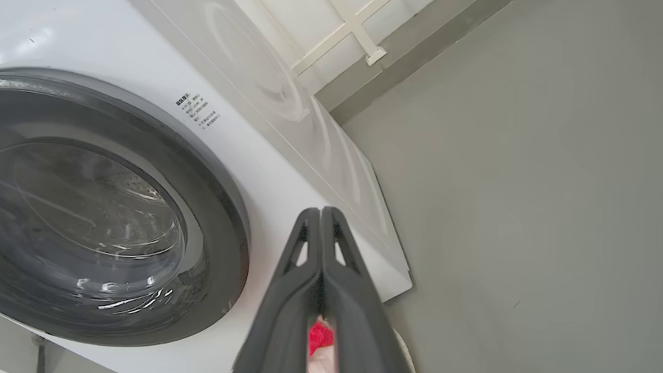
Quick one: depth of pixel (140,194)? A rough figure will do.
53 cm.

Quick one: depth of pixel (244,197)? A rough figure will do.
51 cm.

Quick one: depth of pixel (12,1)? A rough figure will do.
35 cm.

